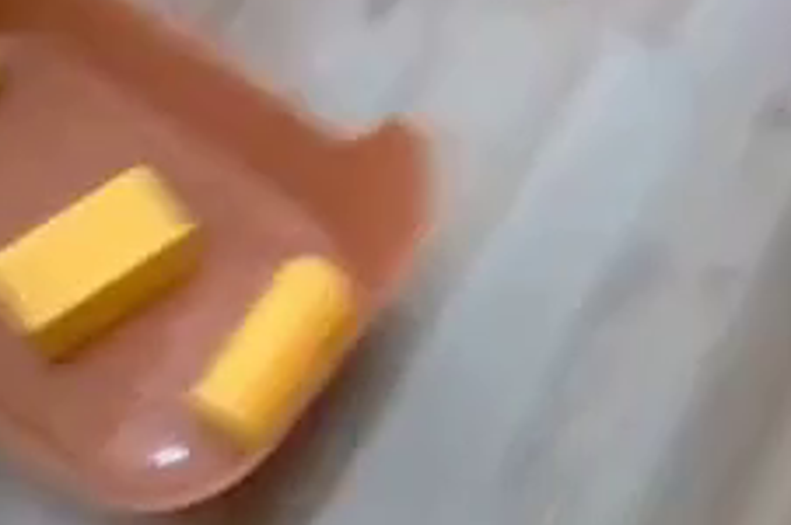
Considering only the image's vertical axis, the way the yellow block seen at (113, 250) lies from the small orange bin seen at (120, 96) is down.
to get centred horizontally in the frame, the yellow block seen at (113, 250) needs to go right.
